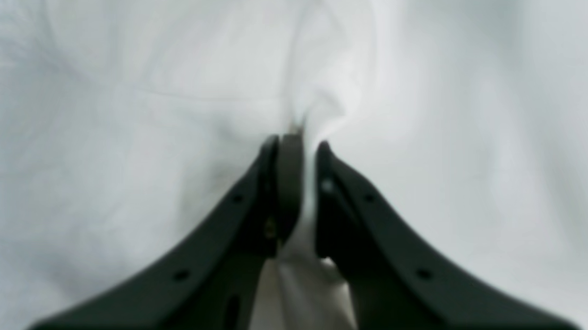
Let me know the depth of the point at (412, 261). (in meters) Approximately 0.060 meters
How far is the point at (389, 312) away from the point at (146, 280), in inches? Approximately 2.0 inches
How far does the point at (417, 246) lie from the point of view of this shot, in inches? Approximately 2.6 inches
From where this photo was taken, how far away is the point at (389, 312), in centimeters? Approximately 6.3 centimeters
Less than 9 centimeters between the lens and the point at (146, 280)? Yes
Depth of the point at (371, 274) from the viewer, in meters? Approximately 0.070 meters
